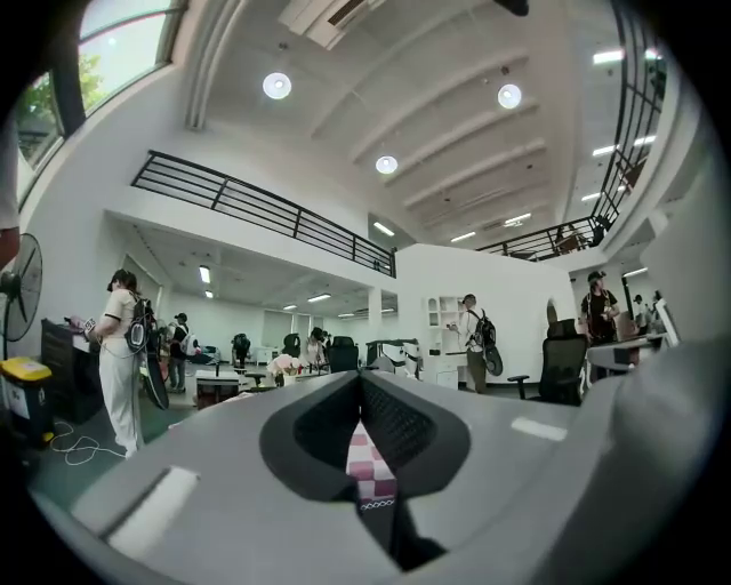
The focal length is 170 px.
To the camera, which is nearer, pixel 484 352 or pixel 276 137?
pixel 484 352

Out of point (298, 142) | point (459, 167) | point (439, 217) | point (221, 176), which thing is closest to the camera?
point (221, 176)

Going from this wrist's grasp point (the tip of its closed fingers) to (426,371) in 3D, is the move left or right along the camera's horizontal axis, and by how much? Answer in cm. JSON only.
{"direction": "right", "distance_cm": 124.6}

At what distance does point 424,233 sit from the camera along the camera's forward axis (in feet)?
21.981

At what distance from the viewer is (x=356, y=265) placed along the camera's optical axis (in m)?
3.919

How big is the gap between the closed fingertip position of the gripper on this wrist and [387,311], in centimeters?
570.9

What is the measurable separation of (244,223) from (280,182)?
1.457 m

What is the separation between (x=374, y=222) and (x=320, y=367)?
14.959 ft

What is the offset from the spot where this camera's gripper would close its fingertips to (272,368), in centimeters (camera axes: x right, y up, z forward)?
(-40.1, -30.2, 57.1)

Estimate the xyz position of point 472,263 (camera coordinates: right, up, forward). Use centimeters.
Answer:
(249.7, 57.6, 341.8)

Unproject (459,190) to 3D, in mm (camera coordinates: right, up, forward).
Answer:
(3362, 3351, 4870)

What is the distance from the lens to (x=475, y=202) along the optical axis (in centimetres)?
499.2

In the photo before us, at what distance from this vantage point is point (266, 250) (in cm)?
253.4

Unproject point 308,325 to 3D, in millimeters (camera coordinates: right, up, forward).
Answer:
(-1913, -1343, 6188)

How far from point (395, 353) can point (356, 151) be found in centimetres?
528.8

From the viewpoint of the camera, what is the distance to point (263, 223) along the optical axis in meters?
2.738

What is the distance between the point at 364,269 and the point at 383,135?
11.854 feet

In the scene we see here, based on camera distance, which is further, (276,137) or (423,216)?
(423,216)

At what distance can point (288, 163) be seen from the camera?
3.290 m

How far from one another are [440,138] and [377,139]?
1672mm

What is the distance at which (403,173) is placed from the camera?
15.674ft

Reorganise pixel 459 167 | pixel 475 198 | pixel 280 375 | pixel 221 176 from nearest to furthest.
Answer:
pixel 280 375
pixel 221 176
pixel 459 167
pixel 475 198

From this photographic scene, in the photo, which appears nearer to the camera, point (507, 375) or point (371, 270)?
point (507, 375)

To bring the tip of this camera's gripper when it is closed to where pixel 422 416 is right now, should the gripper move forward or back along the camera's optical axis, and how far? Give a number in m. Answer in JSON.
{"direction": "back", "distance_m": 0.054}

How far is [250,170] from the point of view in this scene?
266.9 centimetres

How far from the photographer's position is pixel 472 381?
2.856 metres

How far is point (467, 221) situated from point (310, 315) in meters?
7.203
